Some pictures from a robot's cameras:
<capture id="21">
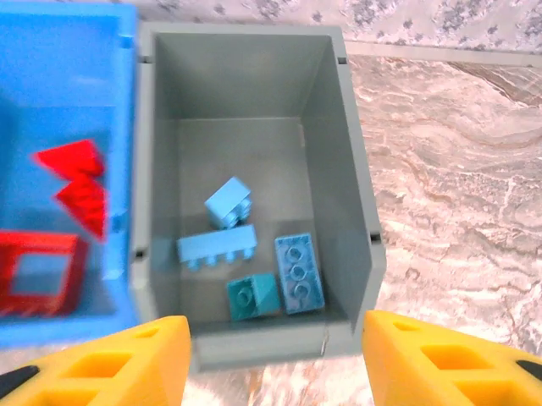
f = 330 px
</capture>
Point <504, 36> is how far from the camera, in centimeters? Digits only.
43.0
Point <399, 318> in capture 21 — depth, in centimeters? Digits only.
8.4
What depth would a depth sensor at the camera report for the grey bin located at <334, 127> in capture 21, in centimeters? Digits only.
25.6
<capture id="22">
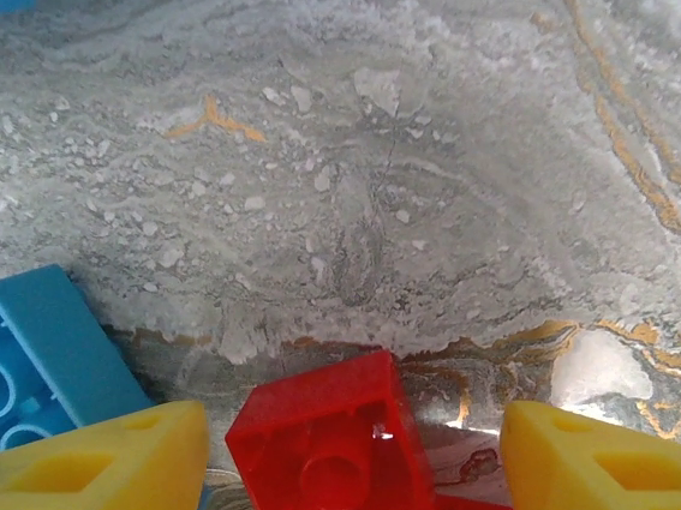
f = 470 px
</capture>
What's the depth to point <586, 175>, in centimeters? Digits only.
9.3
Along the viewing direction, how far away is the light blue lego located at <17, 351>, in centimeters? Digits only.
9.0
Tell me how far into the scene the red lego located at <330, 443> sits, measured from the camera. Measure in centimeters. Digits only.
8.8
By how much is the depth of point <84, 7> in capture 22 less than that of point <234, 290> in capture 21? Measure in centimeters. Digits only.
18.6
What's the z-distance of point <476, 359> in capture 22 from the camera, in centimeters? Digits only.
10.3
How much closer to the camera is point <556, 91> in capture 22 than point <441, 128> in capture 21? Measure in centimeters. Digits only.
29.2
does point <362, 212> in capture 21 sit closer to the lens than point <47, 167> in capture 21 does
yes
